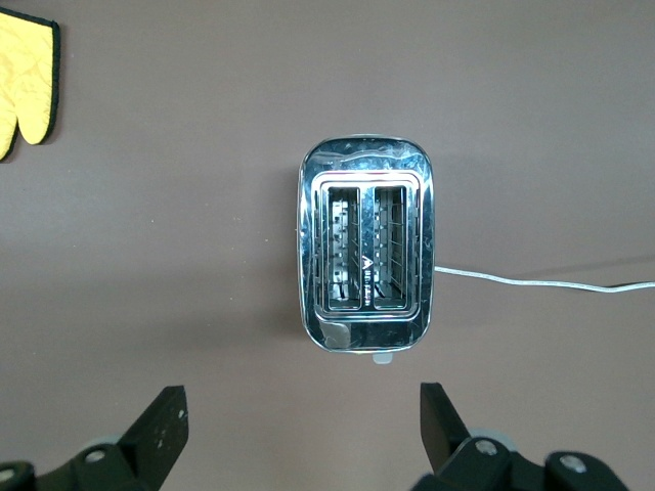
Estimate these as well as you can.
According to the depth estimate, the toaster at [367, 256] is 45 cm from the camera.
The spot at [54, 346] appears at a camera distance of 64 cm.
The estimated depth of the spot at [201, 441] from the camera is 66 cm.
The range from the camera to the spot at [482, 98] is 61 cm.
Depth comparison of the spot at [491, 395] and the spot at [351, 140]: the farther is the spot at [491, 395].
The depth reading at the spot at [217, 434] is 66 cm.
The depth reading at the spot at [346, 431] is 66 cm.
